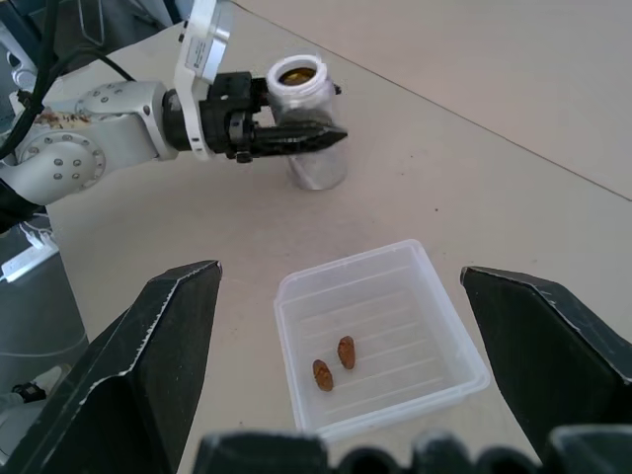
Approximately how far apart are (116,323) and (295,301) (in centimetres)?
22.0

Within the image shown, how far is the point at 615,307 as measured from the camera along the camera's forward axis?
0.781 feet

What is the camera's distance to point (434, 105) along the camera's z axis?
0.392 meters

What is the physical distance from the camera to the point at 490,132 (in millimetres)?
353

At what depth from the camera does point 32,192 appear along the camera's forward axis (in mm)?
286

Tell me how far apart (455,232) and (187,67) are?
22.6 centimetres

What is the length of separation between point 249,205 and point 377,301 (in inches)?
5.86

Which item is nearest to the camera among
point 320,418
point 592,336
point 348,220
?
point 592,336

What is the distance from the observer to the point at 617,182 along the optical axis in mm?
295

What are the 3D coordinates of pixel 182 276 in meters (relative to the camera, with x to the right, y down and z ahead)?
(-0.026, 0.008, 0.079)

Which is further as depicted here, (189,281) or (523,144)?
(523,144)

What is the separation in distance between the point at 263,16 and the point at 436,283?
1.719 feet

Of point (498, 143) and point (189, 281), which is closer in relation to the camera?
point (189, 281)

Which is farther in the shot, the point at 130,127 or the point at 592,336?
the point at 130,127

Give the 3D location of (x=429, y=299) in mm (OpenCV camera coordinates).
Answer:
(79, 42, 264)

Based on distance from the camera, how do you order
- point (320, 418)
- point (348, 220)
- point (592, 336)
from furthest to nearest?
point (348, 220)
point (320, 418)
point (592, 336)

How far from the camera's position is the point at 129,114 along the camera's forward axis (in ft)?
0.943

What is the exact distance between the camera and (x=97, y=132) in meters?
0.288

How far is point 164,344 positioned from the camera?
6.6 cm

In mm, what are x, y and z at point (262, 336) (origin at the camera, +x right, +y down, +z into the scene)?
(-34, 69, 270)

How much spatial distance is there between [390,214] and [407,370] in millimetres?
127

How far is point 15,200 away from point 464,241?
0.334 m

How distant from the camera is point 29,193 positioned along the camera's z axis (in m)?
0.286
